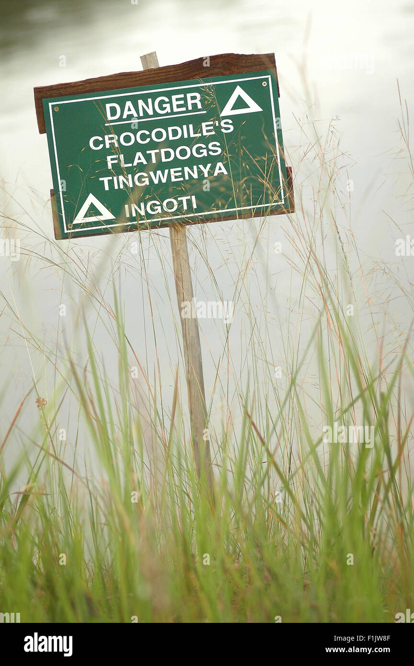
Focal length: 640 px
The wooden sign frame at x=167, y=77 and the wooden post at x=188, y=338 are 0.68 meters apart.
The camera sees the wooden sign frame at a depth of 1.67 meters.
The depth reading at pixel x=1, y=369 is 1.79 meters.
